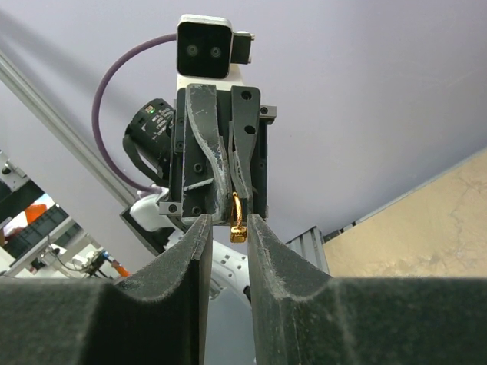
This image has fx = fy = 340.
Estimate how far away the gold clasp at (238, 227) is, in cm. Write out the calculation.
True span ≈ 2.0 cm
Edge pixels: (238, 242), (240, 200)
Apparent span = √((240 - 238)² + (242 - 200)²) = 42 px
Depth = focal length × true span / apparent span = 340 × 2.0 / 42 = 16.2 cm
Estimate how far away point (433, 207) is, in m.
0.579
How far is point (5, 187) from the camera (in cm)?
130.8
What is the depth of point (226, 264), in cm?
50.6
